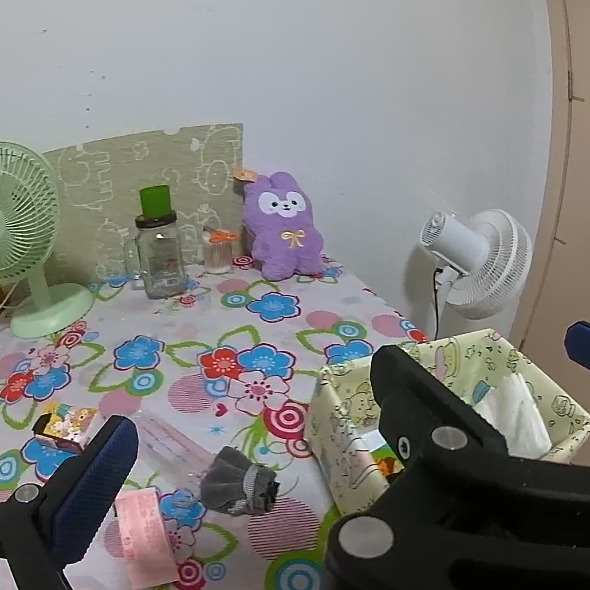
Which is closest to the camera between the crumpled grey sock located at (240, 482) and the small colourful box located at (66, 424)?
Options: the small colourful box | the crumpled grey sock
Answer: the crumpled grey sock
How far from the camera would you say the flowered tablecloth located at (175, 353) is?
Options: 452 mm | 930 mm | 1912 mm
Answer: 452 mm
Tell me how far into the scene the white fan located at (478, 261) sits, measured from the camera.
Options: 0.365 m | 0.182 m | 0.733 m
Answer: 0.733 m
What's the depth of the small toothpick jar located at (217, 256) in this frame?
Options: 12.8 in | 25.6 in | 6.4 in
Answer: 25.6 in
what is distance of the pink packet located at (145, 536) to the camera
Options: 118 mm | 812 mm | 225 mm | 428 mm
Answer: 225 mm
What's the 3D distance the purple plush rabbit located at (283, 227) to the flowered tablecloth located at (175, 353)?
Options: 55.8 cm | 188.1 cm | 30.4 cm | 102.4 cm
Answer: 30.4 cm
